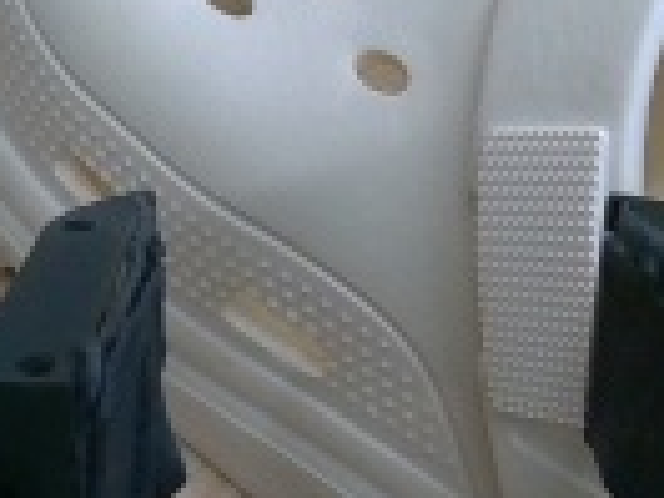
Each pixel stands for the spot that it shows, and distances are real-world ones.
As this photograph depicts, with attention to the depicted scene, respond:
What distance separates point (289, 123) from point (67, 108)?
36mm

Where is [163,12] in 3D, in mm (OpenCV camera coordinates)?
(-25, -35, 160)

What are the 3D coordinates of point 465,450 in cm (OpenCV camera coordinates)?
(1.8, 2.8, 15.2)

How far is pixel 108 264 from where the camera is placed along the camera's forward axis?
0.088m

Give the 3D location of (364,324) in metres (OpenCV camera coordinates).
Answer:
(0.004, 0.010, 0.151)

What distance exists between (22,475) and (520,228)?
76 mm

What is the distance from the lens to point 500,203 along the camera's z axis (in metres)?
0.133

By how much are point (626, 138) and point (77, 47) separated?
0.082 metres

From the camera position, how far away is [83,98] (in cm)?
16.2

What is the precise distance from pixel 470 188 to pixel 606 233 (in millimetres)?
34

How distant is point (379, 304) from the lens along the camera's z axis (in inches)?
5.87

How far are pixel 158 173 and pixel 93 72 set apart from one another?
1.8 centimetres

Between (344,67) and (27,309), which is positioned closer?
(27,309)

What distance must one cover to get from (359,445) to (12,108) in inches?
2.97

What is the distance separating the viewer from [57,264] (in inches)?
3.47

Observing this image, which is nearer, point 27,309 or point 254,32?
point 27,309

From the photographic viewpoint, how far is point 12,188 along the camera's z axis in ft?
0.576

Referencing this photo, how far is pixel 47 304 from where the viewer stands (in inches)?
3.21

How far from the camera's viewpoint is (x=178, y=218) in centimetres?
15.9

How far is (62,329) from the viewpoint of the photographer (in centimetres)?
7.7
